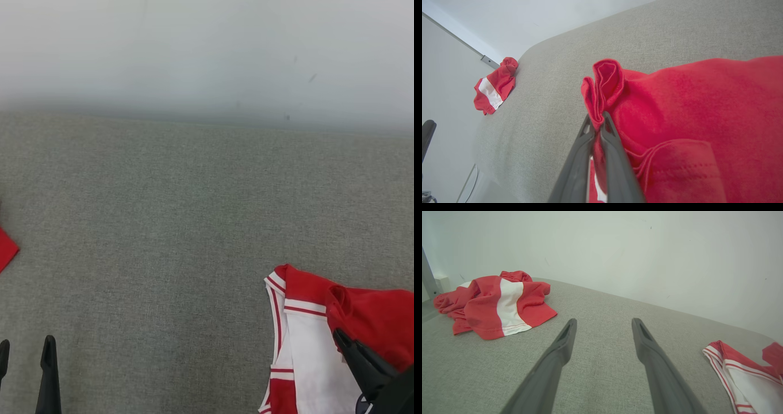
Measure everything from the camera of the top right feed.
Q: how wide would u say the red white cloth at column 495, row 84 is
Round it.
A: 9 centimetres
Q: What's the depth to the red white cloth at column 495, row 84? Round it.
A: 43 centimetres
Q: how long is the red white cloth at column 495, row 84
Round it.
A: 22 centimetres
